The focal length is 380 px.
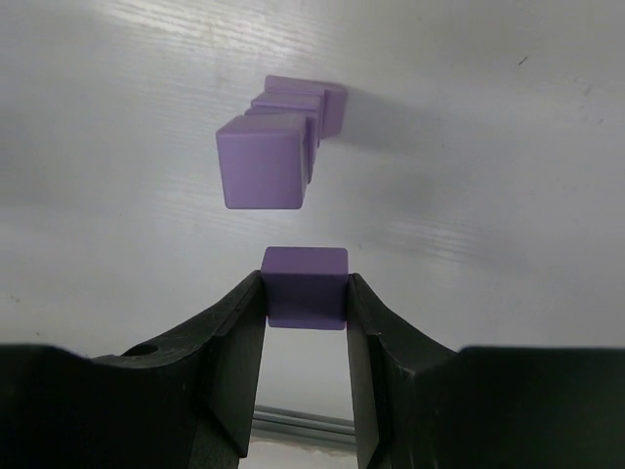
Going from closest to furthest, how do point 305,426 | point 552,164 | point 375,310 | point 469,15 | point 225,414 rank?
1. point 225,414
2. point 375,310
3. point 469,15
4. point 552,164
5. point 305,426

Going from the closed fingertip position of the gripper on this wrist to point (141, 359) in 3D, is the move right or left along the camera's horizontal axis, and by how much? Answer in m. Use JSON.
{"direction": "left", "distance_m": 0.025}

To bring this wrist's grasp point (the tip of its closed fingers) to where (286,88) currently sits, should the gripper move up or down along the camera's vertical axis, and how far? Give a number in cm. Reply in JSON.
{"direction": "up", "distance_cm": 10.9}

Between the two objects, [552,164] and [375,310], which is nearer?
[375,310]

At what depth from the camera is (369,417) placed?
0.231 feet

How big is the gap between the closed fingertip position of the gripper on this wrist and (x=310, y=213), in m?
0.139

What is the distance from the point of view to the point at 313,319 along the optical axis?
140mm

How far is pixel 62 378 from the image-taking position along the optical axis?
0.119 ft

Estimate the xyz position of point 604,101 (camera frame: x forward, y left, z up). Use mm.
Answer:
(240, -180, 83)

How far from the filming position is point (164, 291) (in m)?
0.322

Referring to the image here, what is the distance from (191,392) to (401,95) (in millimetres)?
227

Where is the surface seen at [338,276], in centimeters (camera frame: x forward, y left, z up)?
(13.2, -0.6, -1.5)

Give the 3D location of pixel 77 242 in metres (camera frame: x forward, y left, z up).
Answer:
(0.305, 0.196, -0.009)

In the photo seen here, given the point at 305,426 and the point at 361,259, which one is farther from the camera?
the point at 305,426

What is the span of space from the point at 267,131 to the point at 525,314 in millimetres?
283

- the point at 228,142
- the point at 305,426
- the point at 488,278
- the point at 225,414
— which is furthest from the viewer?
the point at 305,426

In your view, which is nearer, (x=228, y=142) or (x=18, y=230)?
(x=228, y=142)

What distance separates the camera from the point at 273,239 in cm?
29.5

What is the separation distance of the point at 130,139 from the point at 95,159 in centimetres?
3.3

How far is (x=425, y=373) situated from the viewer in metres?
0.043

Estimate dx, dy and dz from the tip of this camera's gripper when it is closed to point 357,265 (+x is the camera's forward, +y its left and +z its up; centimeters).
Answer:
(15.2, -3.5, -0.7)

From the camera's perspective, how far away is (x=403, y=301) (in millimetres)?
315

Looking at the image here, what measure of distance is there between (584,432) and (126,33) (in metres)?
0.286

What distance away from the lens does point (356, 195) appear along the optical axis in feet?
0.907

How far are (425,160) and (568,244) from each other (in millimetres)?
131

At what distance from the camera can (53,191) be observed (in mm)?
286

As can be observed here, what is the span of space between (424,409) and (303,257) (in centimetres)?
9.6
